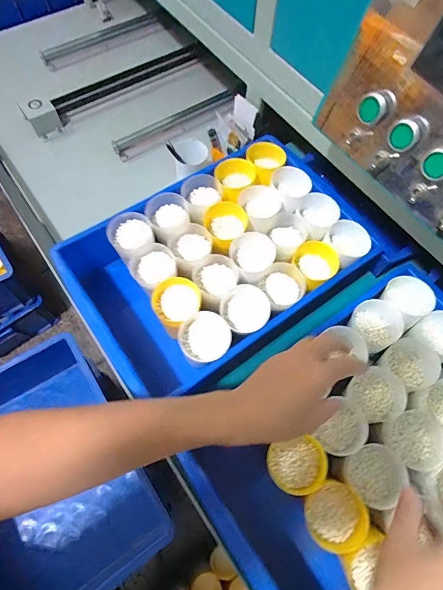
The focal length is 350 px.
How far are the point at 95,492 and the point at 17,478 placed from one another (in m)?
0.643

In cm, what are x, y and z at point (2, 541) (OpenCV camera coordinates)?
(-45.3, 51.1, 73.2)

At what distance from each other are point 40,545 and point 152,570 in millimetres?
289

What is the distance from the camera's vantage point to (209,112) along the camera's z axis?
2.666ft

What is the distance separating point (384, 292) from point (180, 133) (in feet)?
1.916

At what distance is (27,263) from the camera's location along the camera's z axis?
1492mm

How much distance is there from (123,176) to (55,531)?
852mm

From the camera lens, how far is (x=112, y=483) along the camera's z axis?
0.810 m

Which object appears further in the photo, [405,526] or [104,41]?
[104,41]

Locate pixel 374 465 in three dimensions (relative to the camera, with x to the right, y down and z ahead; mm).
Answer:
(178, 200, 413)

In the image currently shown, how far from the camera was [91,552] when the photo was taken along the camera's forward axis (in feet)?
2.459

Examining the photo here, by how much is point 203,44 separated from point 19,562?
117.6cm

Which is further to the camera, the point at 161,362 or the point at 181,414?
the point at 161,362

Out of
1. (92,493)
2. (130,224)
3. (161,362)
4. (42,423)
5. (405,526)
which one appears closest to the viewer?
(42,423)

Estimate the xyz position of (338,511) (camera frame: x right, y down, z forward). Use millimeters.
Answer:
(129, 238, 389)

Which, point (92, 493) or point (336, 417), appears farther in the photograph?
point (92, 493)

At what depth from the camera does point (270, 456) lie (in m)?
0.408

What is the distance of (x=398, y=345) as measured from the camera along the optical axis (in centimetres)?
48.0

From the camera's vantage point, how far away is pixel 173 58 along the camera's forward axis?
837mm

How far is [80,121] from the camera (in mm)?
810

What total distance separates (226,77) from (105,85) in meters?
0.289

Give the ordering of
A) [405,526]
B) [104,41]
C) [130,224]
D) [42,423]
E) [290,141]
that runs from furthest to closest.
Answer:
1. [104,41]
2. [290,141]
3. [130,224]
4. [405,526]
5. [42,423]

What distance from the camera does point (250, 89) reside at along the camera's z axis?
2.015 ft
